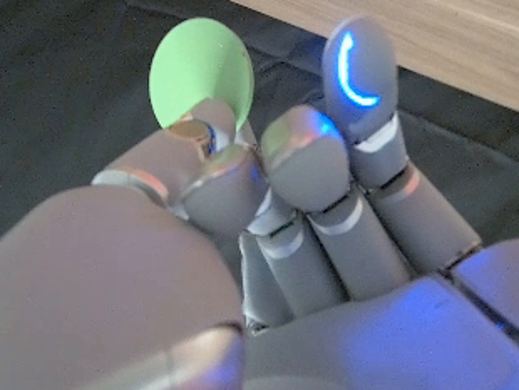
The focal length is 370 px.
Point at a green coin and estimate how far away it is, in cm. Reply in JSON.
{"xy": [201, 72], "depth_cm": 12.8}
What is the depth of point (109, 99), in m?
0.625
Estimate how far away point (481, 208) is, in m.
0.599
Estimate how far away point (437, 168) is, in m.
0.599
